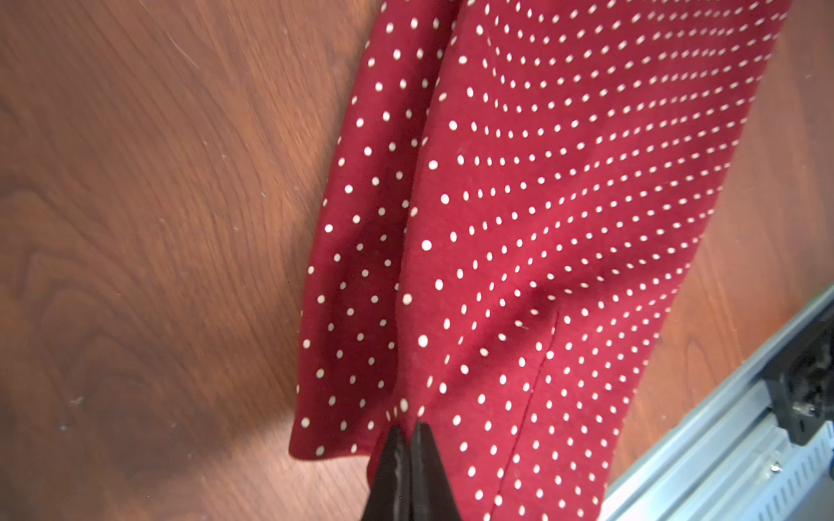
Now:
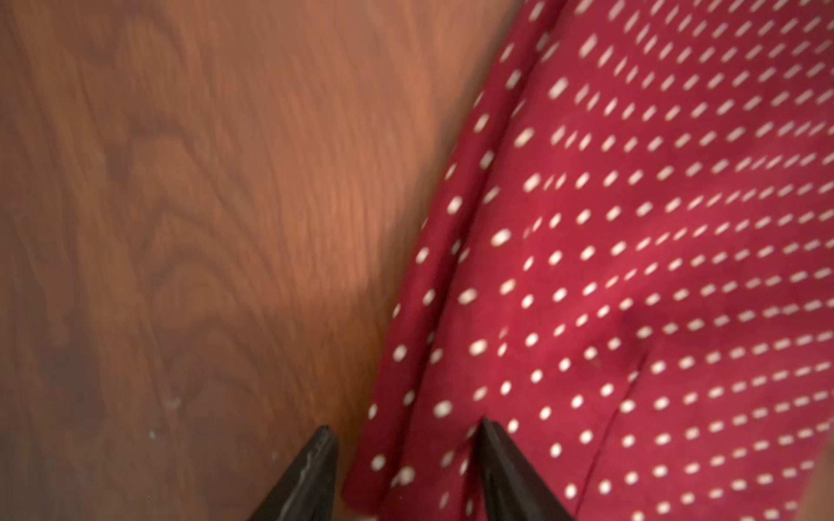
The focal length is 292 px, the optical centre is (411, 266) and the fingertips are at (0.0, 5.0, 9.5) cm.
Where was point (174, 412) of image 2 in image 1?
[78, 407]
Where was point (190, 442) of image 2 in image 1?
[96, 427]
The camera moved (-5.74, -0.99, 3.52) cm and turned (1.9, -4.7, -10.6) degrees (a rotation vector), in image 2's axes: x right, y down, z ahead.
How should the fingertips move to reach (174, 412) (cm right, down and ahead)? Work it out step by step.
In image 1: (78, 407)
Lens distortion: small
Without the rotation = (78, 407) rotated by (-1.9, 4.7, 10.6) degrees = (106, 349)
Disparity in x = 106 - 174 = -68 px
Pixels from centre = 106 - 411 = -305 px
Depth = (focal length * move right - pixels from centre * move ahead) / disparity = (292 * (-5.74) - (-305) * 3.52) / (-68) = (-1676.08 - (-1073.6)) / (-68) = -602.48 / (-68) = 8.9 cm
Right of the camera: about -7.2 cm
Down from the camera: about 4.2 cm
From the fingertips = (right, down, depth) - fingertips = (-7.2, 4.2, 8.9) - (0.0, 5.0, 9.5) = (-7.2, -0.8, -0.6) cm
Would the fingertips close on that exact spot? no
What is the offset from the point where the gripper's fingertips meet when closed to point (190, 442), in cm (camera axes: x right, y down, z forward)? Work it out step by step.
In image 1: (96, 427)
Lens distortion: small
Without the rotation = (96, 427) rotated by (-1.9, 4.7, 10.6) degrees = (117, 371)
Disparity in x = 117 - 190 = -73 px
Pixels from centre = 117 - 411 = -294 px
Depth = (focal length * move right - pixels from centre * move ahead) / disparity = (292 * (-5.74) - (-294) * 3.52) / (-73) = (-1676.08 - (-1034.88)) / (-73) = -641.2 / (-73) = 8.8 cm
Right of the camera: about -6.7 cm
Down from the camera: about 4.9 cm
From the fingertips = (right, down, depth) - fingertips = (-6.7, 4.9, 8.8) - (0.0, 5.0, 9.5) = (-6.7, -0.1, -0.7) cm
Would the fingertips close on that exact spot? no
